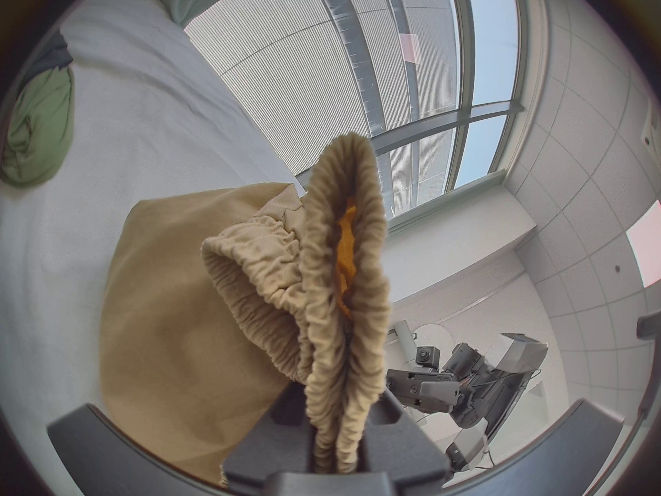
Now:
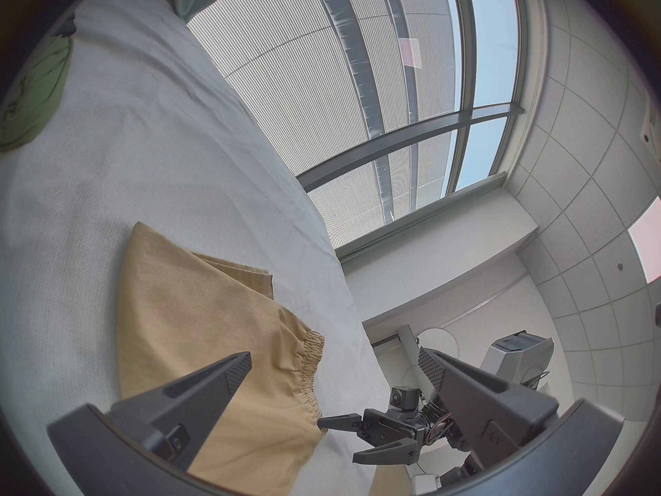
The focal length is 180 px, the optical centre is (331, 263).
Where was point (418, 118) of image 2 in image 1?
[419, 113]
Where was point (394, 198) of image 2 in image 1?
[395, 193]
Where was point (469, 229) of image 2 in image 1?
[467, 227]
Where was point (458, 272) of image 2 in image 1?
[455, 269]
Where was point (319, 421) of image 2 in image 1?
moved
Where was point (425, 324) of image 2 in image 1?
[422, 319]
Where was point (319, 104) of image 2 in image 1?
[317, 104]
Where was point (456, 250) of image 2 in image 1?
[453, 247]
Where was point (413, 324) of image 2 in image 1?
[410, 319]
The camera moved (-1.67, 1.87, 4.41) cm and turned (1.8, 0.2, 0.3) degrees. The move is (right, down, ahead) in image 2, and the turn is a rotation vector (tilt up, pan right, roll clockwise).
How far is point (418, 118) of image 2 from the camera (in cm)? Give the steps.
Same point in image 1: (419, 113)
Lens distortion: too large to triangulate
Depth ≈ 113.2 cm
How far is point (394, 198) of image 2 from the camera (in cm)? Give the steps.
Same point in image 1: (395, 193)
Lens distortion: small
Without the rotation = (395, 193) rotated by (-1.8, -0.2, -0.3) degrees = (393, 199)
Parallax in x = 393 - 394 = -1 px, too small to triangulate
Depth ≈ 178.3 cm
